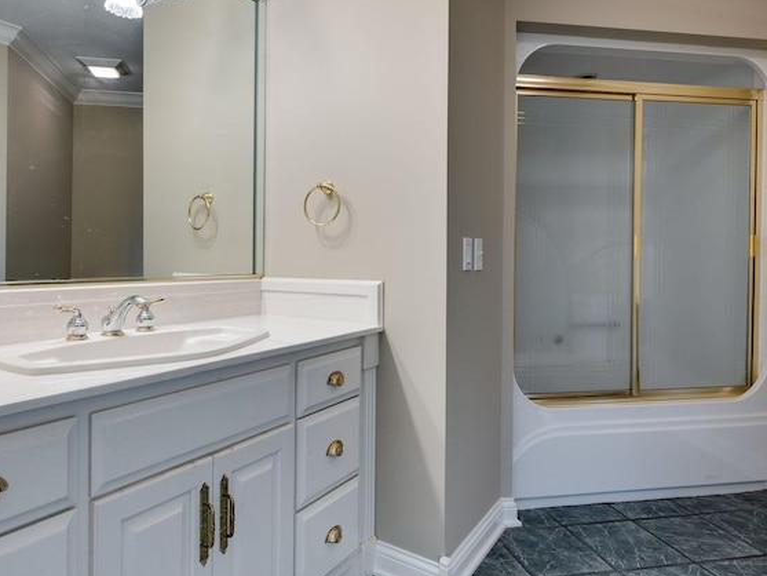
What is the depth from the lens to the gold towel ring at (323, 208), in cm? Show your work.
Edges: (323, 180), (323, 229)
True size parallel to the image plane ≈ 17.1 cm
Size in pixels = 229 - 180 = 49 px
Focal length ≈ 530 px
Depth = focal length * true size / size in pixels = 530 * 17.1 / 49 = 185.0 cm
